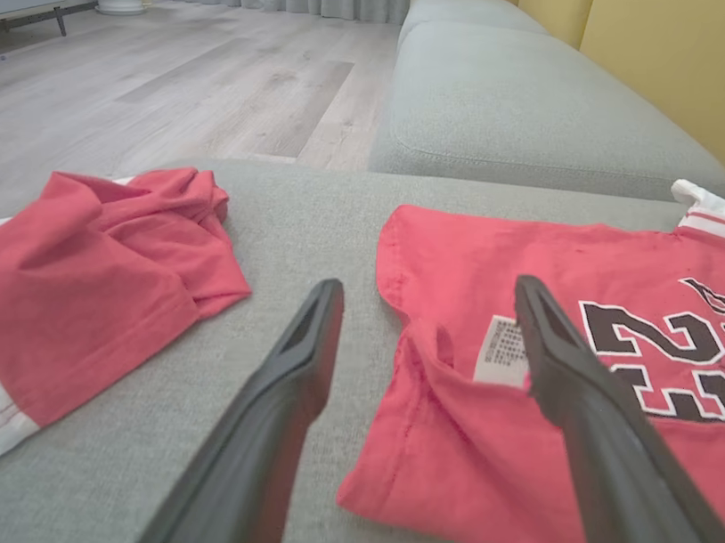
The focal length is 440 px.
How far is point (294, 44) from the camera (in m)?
2.486
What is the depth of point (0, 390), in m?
0.182
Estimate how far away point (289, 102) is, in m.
1.698
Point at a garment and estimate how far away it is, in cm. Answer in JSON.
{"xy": [55, 297], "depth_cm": 19.4}
